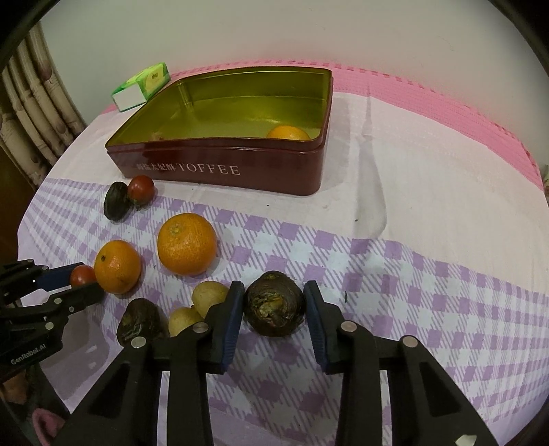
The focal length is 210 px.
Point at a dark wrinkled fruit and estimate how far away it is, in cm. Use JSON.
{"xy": [273, 301], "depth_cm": 10.6}
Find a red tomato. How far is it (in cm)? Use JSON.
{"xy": [141, 186], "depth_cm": 16.5}
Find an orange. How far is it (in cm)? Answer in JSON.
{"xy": [187, 240], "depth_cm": 12.0}
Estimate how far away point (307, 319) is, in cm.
10.6
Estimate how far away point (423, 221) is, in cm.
14.2
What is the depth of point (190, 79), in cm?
24.5
